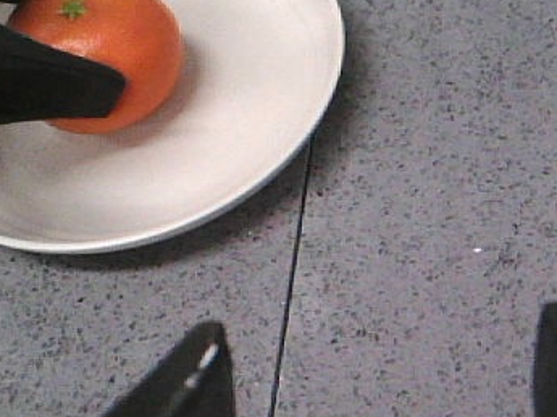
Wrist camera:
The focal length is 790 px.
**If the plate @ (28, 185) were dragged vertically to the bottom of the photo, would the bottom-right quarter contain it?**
no

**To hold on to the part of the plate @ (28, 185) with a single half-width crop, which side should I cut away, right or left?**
right

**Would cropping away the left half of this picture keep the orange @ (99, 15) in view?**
no

